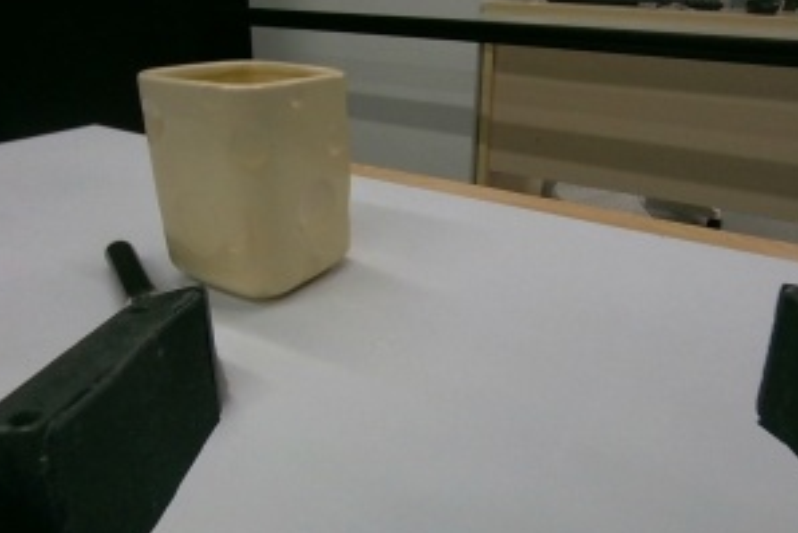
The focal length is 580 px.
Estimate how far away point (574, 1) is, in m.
1.581
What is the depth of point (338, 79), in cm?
29.5
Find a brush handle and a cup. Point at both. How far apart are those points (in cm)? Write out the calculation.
Brush handle: pixel (124, 269), depth ≈ 30.5 cm
Cup: pixel (247, 175), depth ≈ 26.5 cm
Offset in the image plane ≈ 8.9 cm
Depth offset = 30.5 - 26.5 = 4.0 cm
Straight-line distance = √(offset in the image plane² + depth offset²) = √(8.9² + 4.0²) = 9.8 cm
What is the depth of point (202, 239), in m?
0.292
